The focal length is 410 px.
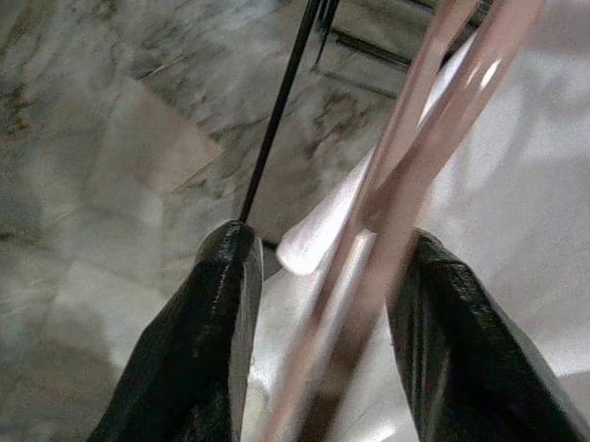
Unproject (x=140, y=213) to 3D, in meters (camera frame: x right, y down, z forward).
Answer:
(-0.326, -0.016, 0.857)

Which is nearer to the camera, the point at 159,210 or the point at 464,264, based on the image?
the point at 464,264

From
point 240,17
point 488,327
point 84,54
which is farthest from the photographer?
point 240,17

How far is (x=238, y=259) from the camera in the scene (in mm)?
77

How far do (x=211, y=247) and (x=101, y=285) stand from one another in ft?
2.548

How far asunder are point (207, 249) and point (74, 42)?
119.1 centimetres

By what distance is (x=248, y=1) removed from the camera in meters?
1.311

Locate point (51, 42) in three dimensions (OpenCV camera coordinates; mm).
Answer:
(-612, -449, 1012)

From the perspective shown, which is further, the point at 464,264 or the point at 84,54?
the point at 84,54

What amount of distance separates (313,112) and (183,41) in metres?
0.417

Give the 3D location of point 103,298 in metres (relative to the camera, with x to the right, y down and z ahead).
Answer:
(-0.356, 0.145, 0.754)

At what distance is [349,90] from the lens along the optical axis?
3.960 feet

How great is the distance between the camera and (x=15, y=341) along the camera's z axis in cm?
68.3

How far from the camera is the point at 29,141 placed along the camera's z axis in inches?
34.61

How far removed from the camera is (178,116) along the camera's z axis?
1.004 meters

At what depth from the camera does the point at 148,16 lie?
115.4 centimetres

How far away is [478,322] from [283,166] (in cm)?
95.5

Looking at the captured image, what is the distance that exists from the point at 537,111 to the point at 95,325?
2.431ft

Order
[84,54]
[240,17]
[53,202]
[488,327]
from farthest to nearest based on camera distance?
[240,17] > [84,54] > [53,202] > [488,327]

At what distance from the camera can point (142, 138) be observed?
947 millimetres

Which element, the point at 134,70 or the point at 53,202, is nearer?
the point at 53,202

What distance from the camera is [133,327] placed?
74.0 centimetres

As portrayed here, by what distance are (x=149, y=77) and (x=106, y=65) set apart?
10.9 cm
